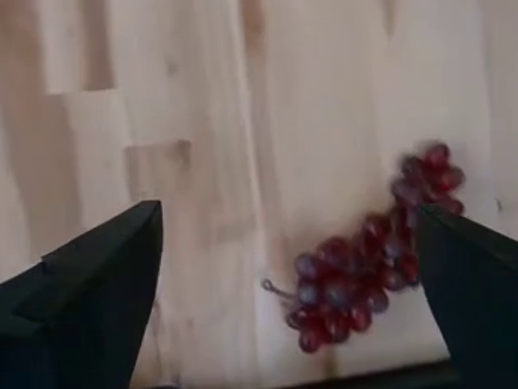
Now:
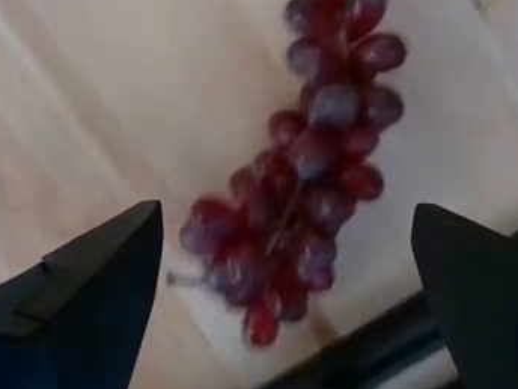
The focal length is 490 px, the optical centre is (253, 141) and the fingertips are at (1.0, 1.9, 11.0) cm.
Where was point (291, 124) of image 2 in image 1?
[378, 222]
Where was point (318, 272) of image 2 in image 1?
[369, 317]
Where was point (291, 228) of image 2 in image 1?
[360, 283]
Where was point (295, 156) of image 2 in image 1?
[384, 242]
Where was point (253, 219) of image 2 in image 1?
[347, 268]
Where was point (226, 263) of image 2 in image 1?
[324, 286]
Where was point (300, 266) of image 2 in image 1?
[355, 309]
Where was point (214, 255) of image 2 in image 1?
[316, 279]
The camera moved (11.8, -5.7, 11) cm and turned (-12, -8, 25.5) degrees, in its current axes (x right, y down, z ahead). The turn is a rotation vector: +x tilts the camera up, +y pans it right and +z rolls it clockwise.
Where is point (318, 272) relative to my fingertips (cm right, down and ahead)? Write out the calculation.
Match in image 1: (369, 317)
Lens distortion: small
Without the rotation = (369, 317) rotated by (12, 8, -25.5) degrees = (480, 135)
Disparity in x = 480 - 318 = 162 px
Pixels from centre = 480 - 253 = 227 px
Depth = (focal length · move right - pixels from centre · move ahead) / disparity = (490 · 11.8 - 227 · 11) / 162 = (5782 - 2497) / 162 = 3285 / 162 = 20.3 cm
Right of the camera = (x - centre x) · depth / focal length = (318 - 253) · 20.3 / 490 = 2.7 cm
Down from the camera = (y - centre y) · depth / focal length = (272 - 141) · 20.3 / 490 = 5.4 cm
From the fingertips = (right, down, depth) - fingertips = (2.7, 5.4, 20.3) - (1.0, 1.9, 11.0) = (1.7, 3.5, 9.3) cm
Would closing now pinch that exact spot? no
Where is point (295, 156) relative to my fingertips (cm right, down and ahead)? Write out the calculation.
Match in image 1: (384, 242)
Lens distortion: small
Without the rotation = (384, 242) rotated by (12, 8, -25.5) degrees = (467, 59)
Disparity in x = 467 - 295 = 172 px
Pixels from centre = 467 - 253 = 214 px
Depth = (focal length · move right - pixels from centre · move ahead) / disparity = (490 · 11.8 - 214 · 11) / 172 = (5782 - 2354) / 172 = 3428 / 172 = 19.9 cm
Right of the camera = (x - centre x) · depth / focal length = (295 - 253) · 19.9 / 490 = 1.7 cm
Down from the camera = (y - centre y) · depth / focal length = (156 - 141) · 19.9 / 490 = 0.6 cm
From the fingertips = (right, down, depth) - fingertips = (1.7, 0.6, 19.9) - (1.0, 1.9, 11.0) = (0.7, -1.3, 8.9) cm
Would closing now pinch that exact spot? no
